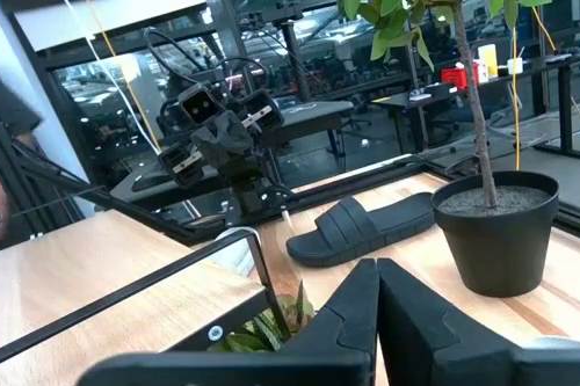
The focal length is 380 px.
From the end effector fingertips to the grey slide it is 42.4 cm.
